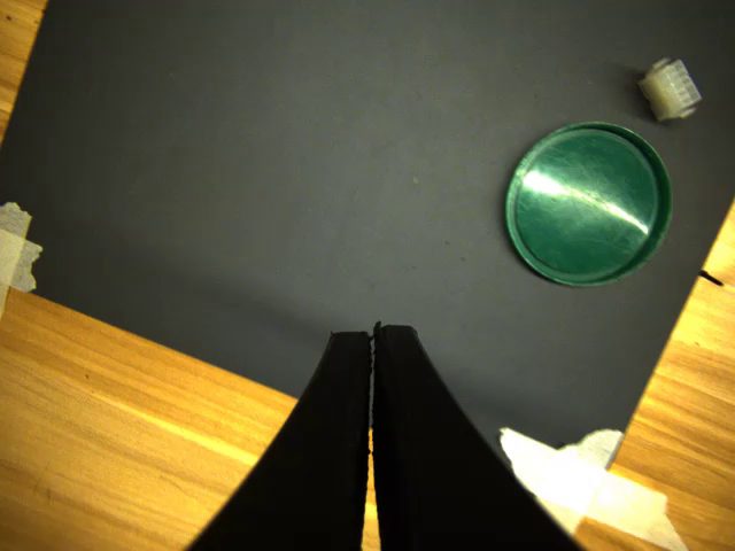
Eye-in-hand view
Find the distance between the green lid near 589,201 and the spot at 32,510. Approximately 0.349 m
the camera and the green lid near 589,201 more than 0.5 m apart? No
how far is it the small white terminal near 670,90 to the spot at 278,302 Approximately 0.218 m
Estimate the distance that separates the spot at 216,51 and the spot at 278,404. Approximately 0.190 m
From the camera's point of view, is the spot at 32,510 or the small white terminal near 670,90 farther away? The spot at 32,510
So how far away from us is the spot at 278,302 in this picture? Approximately 0.371 m
